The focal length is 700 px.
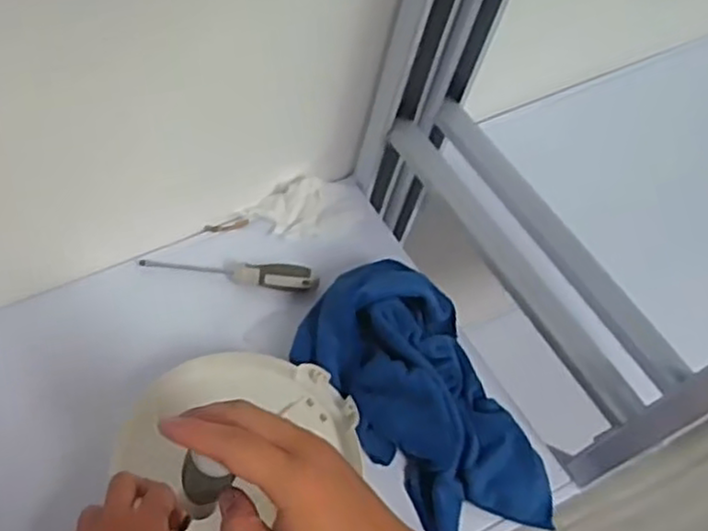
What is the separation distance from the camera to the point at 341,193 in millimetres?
805

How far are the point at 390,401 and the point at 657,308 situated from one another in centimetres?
24.6

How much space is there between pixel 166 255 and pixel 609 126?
17.27 inches

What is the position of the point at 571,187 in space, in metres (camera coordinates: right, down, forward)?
(0.199, -0.073, 0.709)

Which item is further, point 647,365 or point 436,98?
point 436,98

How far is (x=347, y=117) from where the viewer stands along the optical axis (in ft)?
2.522

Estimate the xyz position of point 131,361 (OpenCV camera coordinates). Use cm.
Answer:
(-22.2, 9.6, 67.7)

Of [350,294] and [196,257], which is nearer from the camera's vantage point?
[350,294]

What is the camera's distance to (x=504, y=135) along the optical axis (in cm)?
75.2

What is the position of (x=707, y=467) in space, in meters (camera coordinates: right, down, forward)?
(0.836, 0.489, 1.869)

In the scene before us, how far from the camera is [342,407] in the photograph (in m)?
0.639

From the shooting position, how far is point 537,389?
4.065ft

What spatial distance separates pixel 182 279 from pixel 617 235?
416 mm

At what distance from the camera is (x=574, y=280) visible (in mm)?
723

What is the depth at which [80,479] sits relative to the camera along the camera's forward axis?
1.992 feet

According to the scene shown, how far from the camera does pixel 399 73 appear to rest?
70.2 cm

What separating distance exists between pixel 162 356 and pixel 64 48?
1.072ft

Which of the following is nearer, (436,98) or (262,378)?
(262,378)

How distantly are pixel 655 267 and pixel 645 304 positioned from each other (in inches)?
1.48

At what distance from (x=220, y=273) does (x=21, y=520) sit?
303 millimetres

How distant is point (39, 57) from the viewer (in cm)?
67.2
